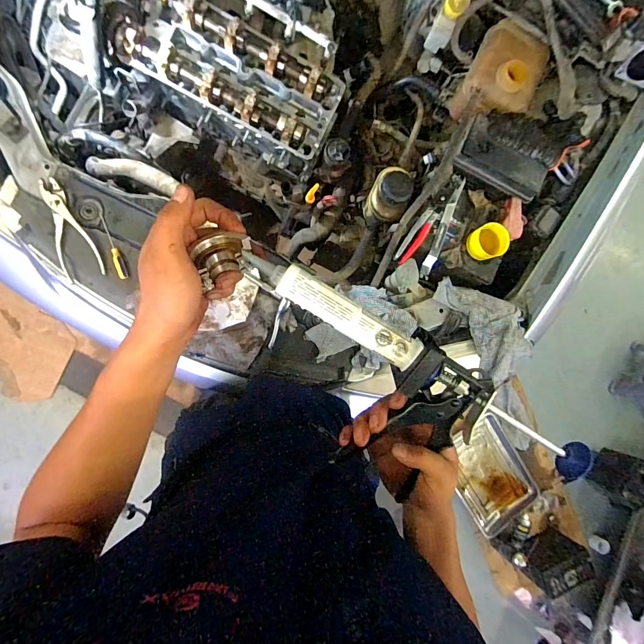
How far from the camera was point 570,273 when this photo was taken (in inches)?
30.63

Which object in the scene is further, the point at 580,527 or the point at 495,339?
the point at 580,527

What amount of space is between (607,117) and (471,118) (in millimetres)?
312

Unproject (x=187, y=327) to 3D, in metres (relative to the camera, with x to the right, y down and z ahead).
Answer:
(-0.119, 0.005, 0.326)

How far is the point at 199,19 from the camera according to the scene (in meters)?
0.755

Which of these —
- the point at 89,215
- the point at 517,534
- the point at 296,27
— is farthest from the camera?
the point at 517,534

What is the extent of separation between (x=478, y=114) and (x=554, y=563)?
1.687 meters

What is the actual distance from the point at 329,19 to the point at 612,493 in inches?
79.24

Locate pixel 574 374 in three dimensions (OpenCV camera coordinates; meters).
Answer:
(1.253, 0.258, 1.823)

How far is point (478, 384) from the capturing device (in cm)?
35.5

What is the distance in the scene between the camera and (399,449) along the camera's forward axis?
1.245 ft

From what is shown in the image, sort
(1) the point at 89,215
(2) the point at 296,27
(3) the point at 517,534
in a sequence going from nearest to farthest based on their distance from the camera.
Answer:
(1) the point at 89,215 → (2) the point at 296,27 → (3) the point at 517,534

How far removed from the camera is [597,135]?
807mm

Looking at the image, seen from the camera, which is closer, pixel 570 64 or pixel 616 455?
pixel 570 64

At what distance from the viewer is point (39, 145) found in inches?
27.42

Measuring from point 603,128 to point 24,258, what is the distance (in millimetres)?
1300

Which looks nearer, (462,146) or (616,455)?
(462,146)

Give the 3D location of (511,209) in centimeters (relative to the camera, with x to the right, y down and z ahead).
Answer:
(40.8, -24.2, 79.3)

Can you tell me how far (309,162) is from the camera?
862 millimetres

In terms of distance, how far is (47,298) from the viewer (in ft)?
2.787

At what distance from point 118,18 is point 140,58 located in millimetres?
79

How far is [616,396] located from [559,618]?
996 millimetres

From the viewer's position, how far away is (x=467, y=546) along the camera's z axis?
1.642 metres
